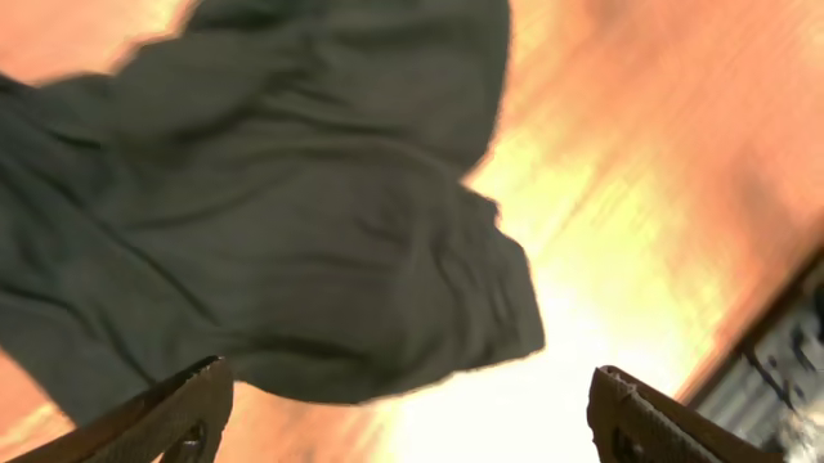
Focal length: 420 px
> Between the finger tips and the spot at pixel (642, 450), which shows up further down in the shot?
In the shot, the spot at pixel (642, 450) appears further down.
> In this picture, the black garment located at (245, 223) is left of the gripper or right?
For the black garment, it's left.
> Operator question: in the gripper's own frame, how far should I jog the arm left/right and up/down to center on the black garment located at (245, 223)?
It's 127 millimeters to the left and 61 millimeters down in the gripper's frame.
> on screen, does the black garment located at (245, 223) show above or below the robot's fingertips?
The black garment located at (245, 223) appears above the robot's fingertips in the 2D image.
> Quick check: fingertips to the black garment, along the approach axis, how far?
The black garment is 218 millimeters ahead.
